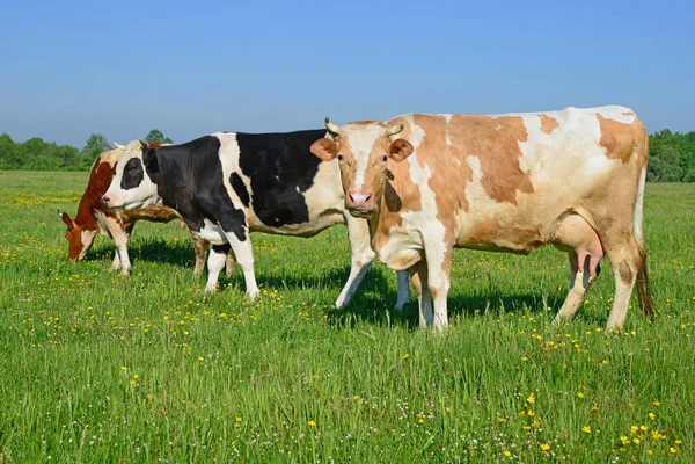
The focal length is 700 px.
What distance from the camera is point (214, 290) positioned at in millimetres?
9750

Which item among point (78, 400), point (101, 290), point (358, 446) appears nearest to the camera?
point (358, 446)

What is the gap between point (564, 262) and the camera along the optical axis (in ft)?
40.3

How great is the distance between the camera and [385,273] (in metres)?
11.8

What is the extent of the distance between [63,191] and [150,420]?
1331 inches

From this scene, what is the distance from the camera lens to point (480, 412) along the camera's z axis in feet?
15.0

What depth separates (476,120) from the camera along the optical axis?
7.31m

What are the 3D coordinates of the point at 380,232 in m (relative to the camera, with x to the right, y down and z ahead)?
(0.34, 0.01, 7.22)

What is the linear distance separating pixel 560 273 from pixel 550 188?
14.3ft

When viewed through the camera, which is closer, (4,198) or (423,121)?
(423,121)

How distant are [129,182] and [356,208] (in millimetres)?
6448

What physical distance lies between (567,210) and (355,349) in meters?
2.62

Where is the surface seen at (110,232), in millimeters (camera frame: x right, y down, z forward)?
(-4363, 11, 12961)

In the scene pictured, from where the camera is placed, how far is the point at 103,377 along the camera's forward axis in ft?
17.7

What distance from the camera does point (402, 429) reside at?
4.42m

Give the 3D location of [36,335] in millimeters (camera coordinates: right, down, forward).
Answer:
(-3209, 1070, 7262)

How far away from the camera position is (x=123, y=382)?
17.3ft

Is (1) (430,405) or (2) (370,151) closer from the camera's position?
(1) (430,405)

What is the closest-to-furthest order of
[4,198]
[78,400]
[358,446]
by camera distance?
1. [358,446]
2. [78,400]
3. [4,198]

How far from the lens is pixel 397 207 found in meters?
7.02

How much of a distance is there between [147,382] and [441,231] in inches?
123

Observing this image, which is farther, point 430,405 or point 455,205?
point 455,205

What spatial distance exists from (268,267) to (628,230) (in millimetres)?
6627
